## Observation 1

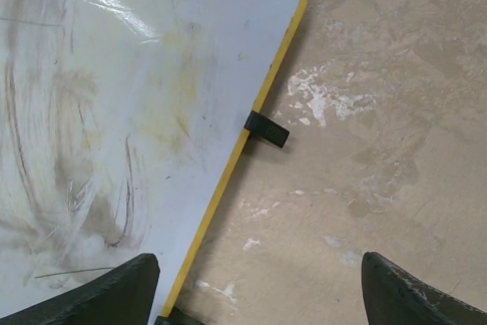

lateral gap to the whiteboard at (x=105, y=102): left: 9.2 cm
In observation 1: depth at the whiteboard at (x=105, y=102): 22.6 cm
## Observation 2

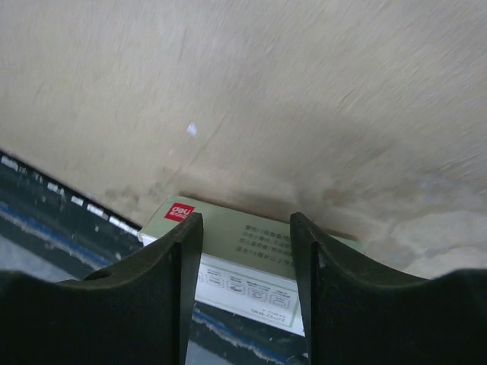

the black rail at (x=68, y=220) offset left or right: left: 14.1 cm
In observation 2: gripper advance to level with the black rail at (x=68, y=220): 4.4 cm
